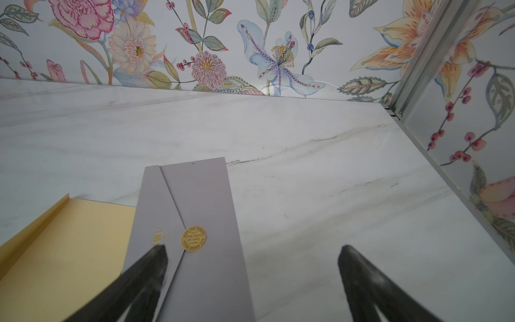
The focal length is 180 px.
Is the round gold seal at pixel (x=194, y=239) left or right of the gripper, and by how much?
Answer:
6.1cm left
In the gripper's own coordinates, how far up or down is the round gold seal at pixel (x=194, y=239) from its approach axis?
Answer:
6.9cm down
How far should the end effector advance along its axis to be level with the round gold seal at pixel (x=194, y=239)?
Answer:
6.7cm
